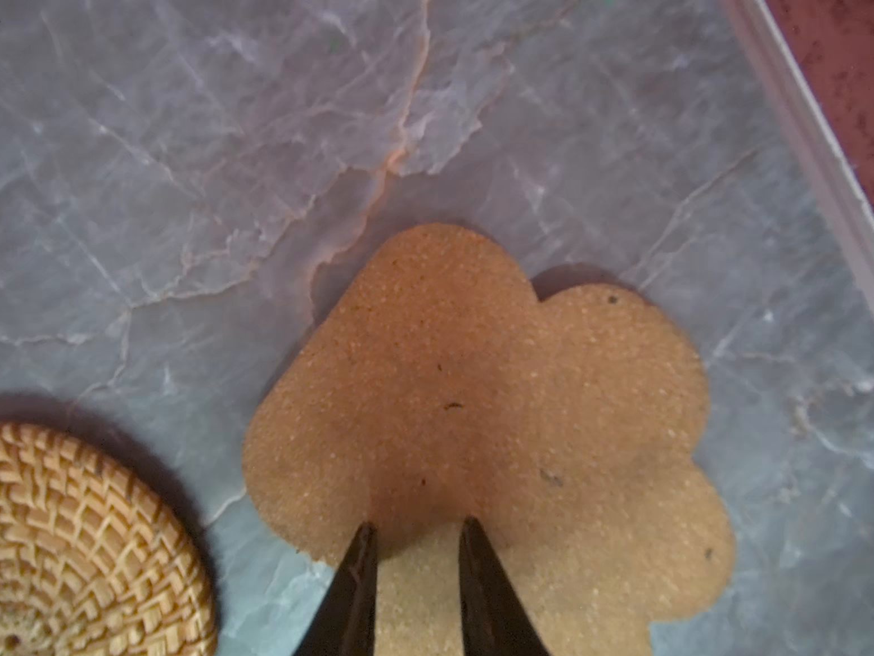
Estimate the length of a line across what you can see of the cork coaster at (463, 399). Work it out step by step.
Actual span ≈ 12.1 cm
Opposite edges: (313, 336), (684, 617)
Apparent span = √((684 − 313)² + (617 − 336)²) = 465 px
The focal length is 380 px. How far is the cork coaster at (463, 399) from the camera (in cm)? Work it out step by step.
Distance from the camera = focal length × actual span ÷ apparent span = 380 × 12.1 ÷ 465 = 9.9 cm
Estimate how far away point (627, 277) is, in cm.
10.4
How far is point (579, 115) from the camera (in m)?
0.104
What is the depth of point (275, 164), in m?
0.104
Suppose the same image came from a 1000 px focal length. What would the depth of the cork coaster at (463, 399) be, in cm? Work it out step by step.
Distance from the camera = focal length × actual span ÷ apparent span = 1000 × 12.1 ÷ 465 = 26.0 cm
